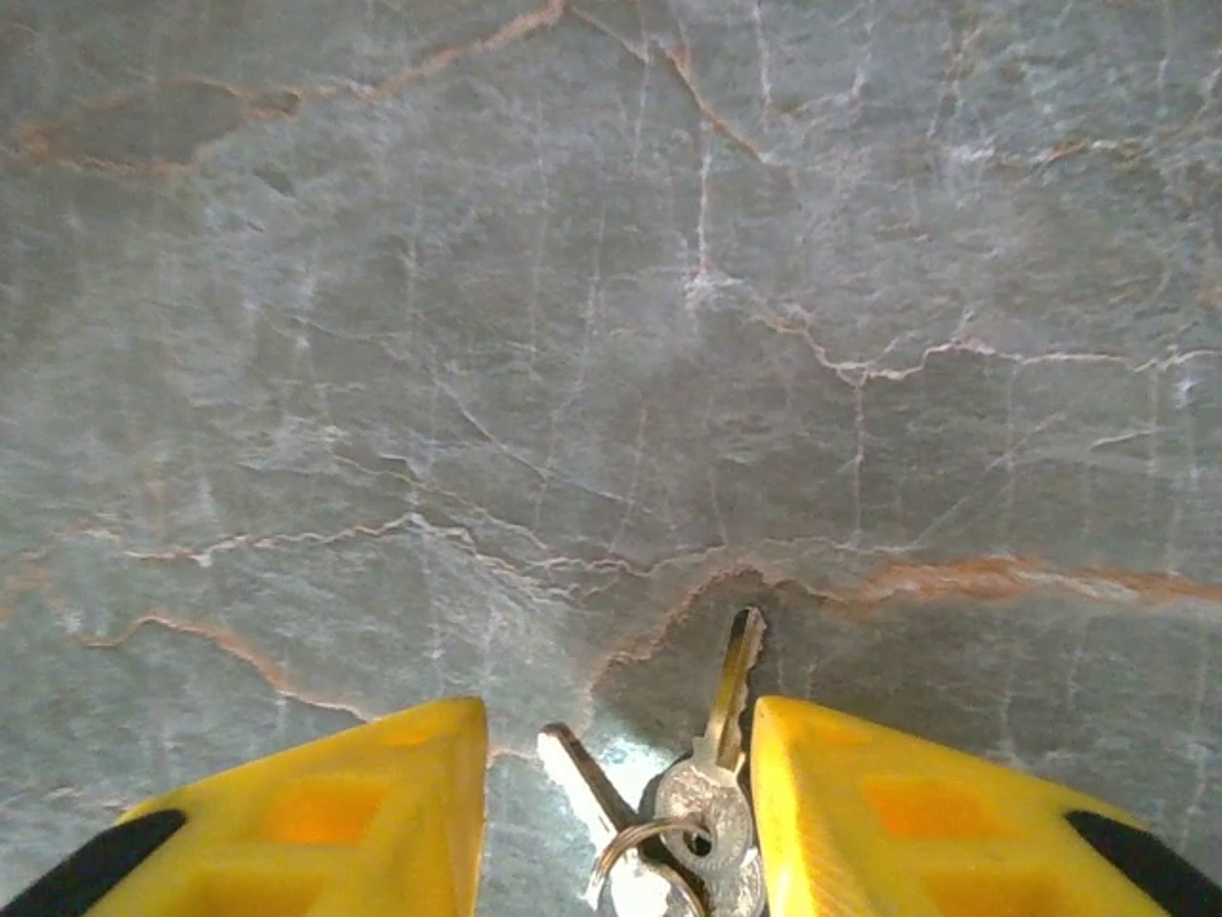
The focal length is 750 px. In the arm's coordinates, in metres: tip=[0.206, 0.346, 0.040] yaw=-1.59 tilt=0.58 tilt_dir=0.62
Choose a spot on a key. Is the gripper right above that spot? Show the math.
Key: pixel (732, 684)
Going straight down, the gripper lands at: (673, 682)
Error right in the picture ≈ 0.009 m
Error up in the picture ≈ 0.001 m
Picture right, in the arm's axes = (cos(yaw), sin(yaw)) = (cos(-1.59), sin(-1.59)) = (-0.019, -1.000)
Picture up, in the arm's axes = (-sin(yaw), cos(yaw)) = (1.000, -0.019)
Move = error right · picture right + error up · picture up = 0.009 · (-0.019, -1.000) + 0.001 · (1.000, -0.019) = (0.001, -0.009) m
Target = tip + move = (0.206, 0.346) + (0.001, -0.009) = (0.207, 0.337) m
Distance to move = √(0.001² + (-0.009)²) = 0.009 m
Lined up (within 0.02 m)? 0.009 < 0.02, so yes
